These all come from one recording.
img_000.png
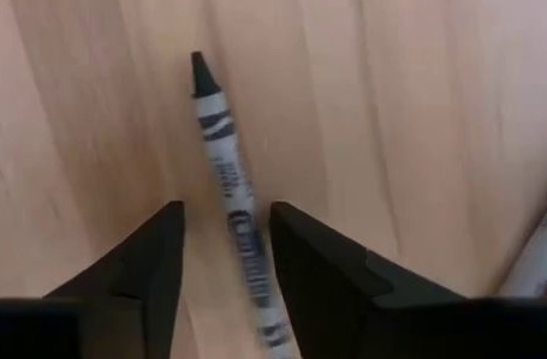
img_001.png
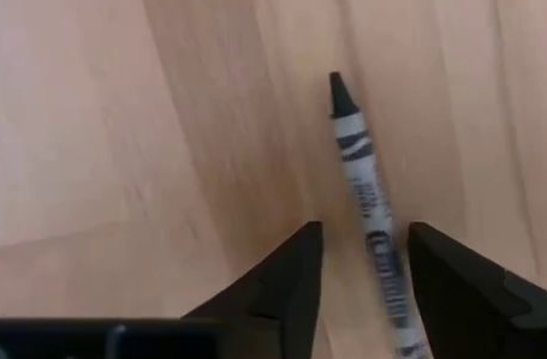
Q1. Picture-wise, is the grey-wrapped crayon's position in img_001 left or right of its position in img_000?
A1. Right

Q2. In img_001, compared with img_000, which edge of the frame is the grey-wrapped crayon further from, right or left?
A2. Left

